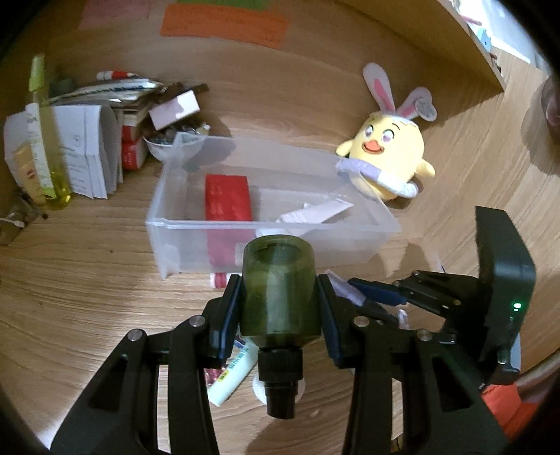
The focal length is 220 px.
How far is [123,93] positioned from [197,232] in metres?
0.211

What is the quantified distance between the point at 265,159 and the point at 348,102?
24.1 cm

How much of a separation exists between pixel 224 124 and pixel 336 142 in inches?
9.65

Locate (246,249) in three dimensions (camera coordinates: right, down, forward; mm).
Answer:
(-18, 12, 116)

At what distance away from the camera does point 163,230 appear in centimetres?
14.1

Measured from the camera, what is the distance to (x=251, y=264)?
107 millimetres

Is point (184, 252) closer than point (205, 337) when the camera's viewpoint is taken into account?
No

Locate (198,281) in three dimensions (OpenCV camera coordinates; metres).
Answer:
(-0.080, 0.054, 0.196)

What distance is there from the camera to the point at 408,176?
336 mm

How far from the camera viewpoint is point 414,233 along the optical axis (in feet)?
1.223

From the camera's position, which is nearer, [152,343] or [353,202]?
[152,343]

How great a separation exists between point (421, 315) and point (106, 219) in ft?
1.425

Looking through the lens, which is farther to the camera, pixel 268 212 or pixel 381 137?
pixel 381 137

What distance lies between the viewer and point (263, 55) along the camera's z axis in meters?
0.278

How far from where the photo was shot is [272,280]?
3.85 inches

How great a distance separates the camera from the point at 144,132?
10.07 inches

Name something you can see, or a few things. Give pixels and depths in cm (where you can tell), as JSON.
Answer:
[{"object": "wooden desk", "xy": [87, 298]}, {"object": "dark green bottle", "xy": [280, 290], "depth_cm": 9.5}, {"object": "red box", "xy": [228, 201], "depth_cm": 25.2}, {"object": "white tube", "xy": [311, 213], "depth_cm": 27.3}, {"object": "yellow chick plush", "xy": [389, 154], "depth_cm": 32.8}, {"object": "clear plastic bin", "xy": [269, 224]}]

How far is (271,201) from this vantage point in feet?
1.034
